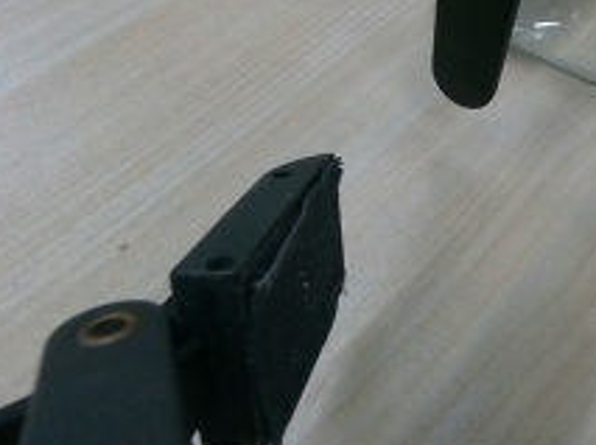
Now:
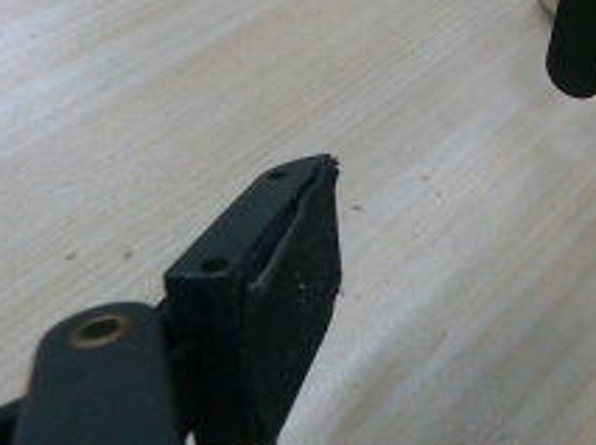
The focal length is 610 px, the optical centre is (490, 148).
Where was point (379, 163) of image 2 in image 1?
hidden
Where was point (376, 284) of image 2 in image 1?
hidden
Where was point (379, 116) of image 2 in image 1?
[258, 134]
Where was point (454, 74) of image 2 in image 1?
[344, 82]
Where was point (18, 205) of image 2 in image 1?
out of view
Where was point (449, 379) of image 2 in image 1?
[328, 434]
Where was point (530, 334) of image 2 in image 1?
[421, 375]
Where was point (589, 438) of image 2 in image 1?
out of view
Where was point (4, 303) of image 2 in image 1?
out of view
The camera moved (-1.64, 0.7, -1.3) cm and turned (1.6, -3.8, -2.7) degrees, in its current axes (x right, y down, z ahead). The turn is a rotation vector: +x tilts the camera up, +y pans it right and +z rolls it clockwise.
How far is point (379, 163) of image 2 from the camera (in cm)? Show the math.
In image 1: hidden, so can't triangulate
Depth by eye ~ 15.5 cm
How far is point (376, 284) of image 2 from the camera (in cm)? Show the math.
In image 1: hidden, so can't triangulate
Depth by eye ~ 13.6 cm
